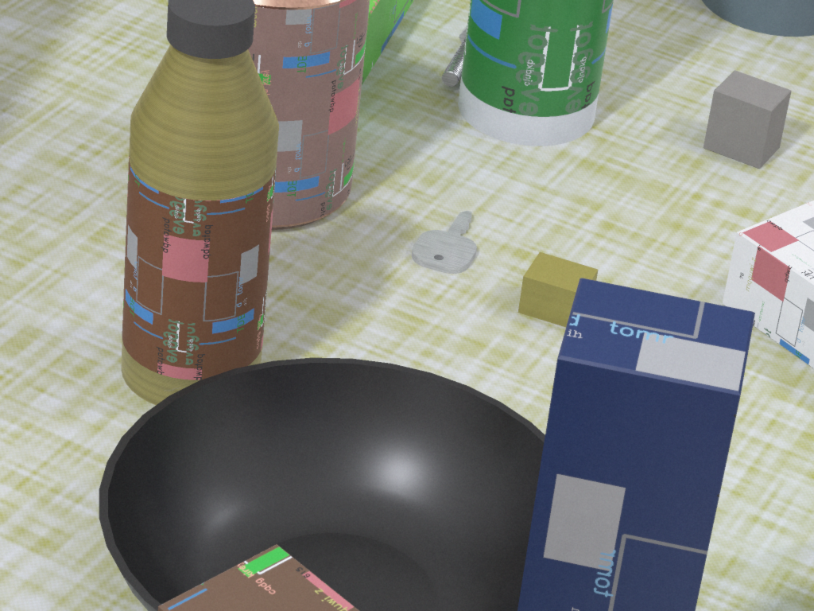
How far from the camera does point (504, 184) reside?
111.5 cm

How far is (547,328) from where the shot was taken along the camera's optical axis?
1.032 m

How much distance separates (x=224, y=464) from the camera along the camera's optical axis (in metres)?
0.912

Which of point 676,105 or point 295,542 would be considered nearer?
point 295,542

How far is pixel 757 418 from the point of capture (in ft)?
3.271

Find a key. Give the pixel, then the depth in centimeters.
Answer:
(446, 247), 106.6 centimeters

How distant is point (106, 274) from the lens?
3.391 ft

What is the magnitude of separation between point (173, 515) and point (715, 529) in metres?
0.197

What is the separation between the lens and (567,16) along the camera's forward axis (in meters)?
1.107

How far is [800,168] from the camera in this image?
1149 mm

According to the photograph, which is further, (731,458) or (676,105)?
(676,105)

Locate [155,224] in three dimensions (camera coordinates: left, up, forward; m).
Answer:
(0.089, 0.029, 0.924)

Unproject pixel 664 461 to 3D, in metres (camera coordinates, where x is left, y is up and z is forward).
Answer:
(-0.070, -0.042, 0.707)

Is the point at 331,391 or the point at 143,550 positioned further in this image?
the point at 331,391

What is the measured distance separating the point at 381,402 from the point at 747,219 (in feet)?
0.817

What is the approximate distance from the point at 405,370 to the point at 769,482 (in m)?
0.147

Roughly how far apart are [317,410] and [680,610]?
22.7cm

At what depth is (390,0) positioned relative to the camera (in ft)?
3.894

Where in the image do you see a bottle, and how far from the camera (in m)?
(199,204), 0.914 m
